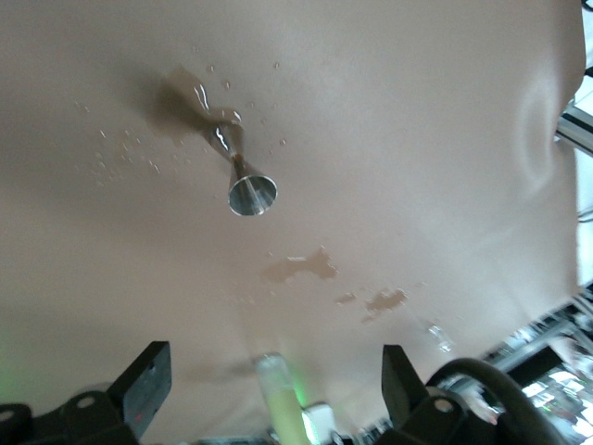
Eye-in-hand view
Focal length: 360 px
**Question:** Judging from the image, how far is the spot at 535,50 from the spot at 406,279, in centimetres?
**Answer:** ~50.5 centimetres

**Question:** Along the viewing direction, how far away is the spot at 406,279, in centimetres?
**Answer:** ~83.4 centimetres

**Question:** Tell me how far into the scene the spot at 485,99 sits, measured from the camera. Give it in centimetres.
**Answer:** ~53.1 centimetres

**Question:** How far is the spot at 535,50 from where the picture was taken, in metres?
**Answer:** ~0.502 metres

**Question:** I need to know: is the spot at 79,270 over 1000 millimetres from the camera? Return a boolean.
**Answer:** false

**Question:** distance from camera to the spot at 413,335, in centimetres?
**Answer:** ~111.0 centimetres

